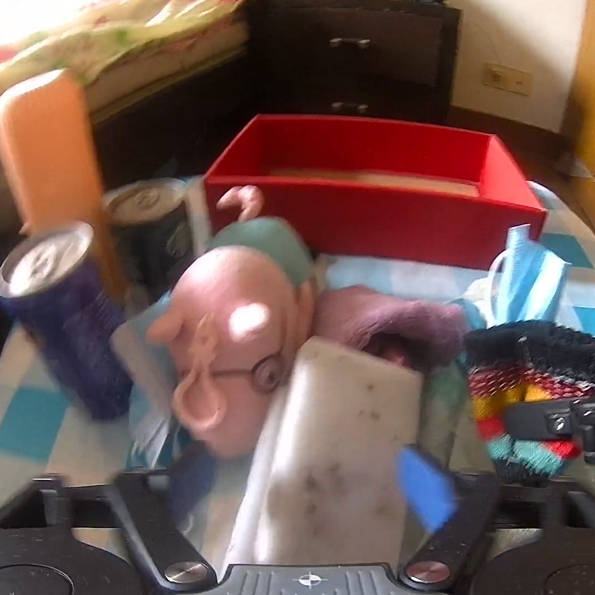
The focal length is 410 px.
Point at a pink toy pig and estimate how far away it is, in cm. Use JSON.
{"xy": [229, 326], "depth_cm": 17.9}
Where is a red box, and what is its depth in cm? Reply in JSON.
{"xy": [360, 187], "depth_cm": 29.0}
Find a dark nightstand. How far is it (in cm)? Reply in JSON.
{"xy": [360, 55], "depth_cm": 83.4}
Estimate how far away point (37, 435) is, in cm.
22.5
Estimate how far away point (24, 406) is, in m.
0.24
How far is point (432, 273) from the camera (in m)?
0.33
